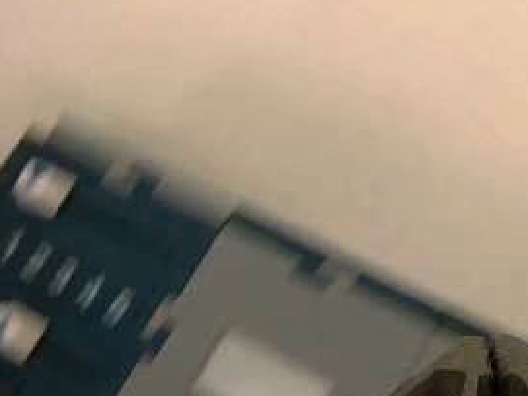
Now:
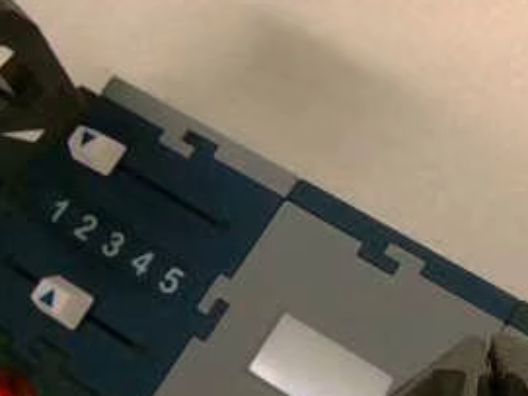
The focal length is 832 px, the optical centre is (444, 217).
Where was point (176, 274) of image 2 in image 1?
[127, 294]
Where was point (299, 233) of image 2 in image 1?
[241, 251]
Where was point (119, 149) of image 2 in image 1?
[71, 178]
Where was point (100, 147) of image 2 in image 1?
[52, 177]
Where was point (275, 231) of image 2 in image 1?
[218, 251]
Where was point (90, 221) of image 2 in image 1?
[45, 248]
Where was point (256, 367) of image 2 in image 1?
[203, 382]
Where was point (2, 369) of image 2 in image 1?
out of view
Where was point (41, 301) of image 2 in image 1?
out of view
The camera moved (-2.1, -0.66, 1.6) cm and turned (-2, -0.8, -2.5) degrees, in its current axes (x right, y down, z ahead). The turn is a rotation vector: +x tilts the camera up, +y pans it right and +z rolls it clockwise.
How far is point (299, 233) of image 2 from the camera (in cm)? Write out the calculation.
Same point in image 1: (241, 251)
Lens distortion: small
With the camera's turn undone = (241, 251) rotated by (2, 0.8, 2.5) degrees = (253, 213)
Parallax in x = 253 - 299 = -46 px
Pixels from centre = 253 - 444 = -191 px
Depth = (focal length · move right - pixels from centre · move ahead) / parallax = (832 · (-2.1) - (-191) · 1.6) / (-46) = (-1747.2 - (-305.6)) / (-46) = -1441.6 / (-46) = 31.3 cm
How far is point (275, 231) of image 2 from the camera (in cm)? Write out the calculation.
Same point in image 1: (218, 251)
Lens distortion: small
With the camera's turn undone = (218, 251) rotated by (2, 0.8, 2.5) degrees = (230, 212)
Parallax in x = 230 - 275 = -45 px
Pixels from centre = 230 - 444 = -214 px
Depth = (focal length · move right - pixels from centre · move ahead) / parallax = (832 · (-2.1) - (-214) · 1.6) / (-45) = (-1747.2 - (-342.4)) / (-45) = -1404.8 / (-45) = 31.2 cm
